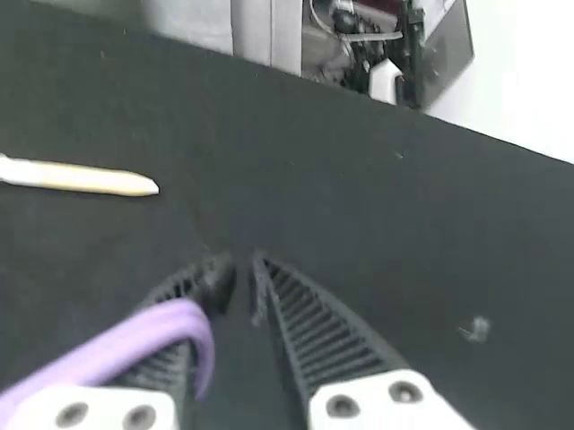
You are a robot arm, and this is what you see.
I need the actual distance from the point at (91, 382) to the purple strap at pixel (170, 330), not the on-screen one. Round it. Don't use digits. Two centimetres
Next, the distance between the point at (268, 312) and the point at (329, 407). Round it. Don't use digits. Four centimetres
Estimate depth: the purple strap at pixel (170, 330). Round it. Don't use digits. Nine centimetres
Checking: how far is the point at (91, 382) from my camera right now? Round it. Don't use digits. Eight centimetres
Need the farther of the point at (329, 407) and the point at (268, 312) from the camera. The point at (268, 312)
Of the point at (444, 411) and the point at (84, 216), which is a longer way from the camera? The point at (84, 216)
What is the depth value of the point at (336, 400)? Round it. Don't use digits. Eight centimetres
Please estimate how far the point at (186, 338) lies from the point at (336, 400). Round it. Don't use digits. Four centimetres
